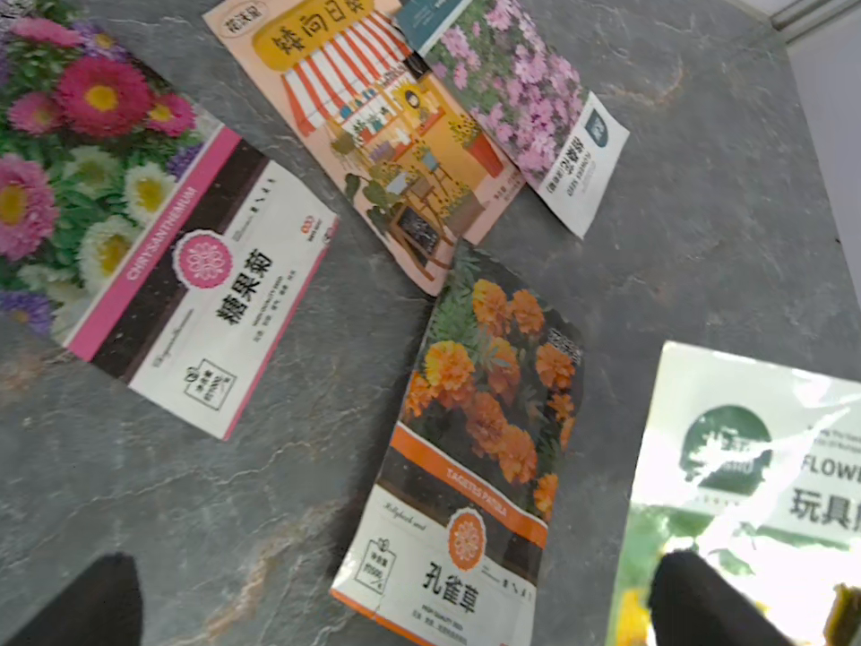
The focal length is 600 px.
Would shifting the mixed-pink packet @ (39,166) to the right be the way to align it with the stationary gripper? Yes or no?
yes
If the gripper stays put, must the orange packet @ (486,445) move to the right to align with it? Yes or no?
no
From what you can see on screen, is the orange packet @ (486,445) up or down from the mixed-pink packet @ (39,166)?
down
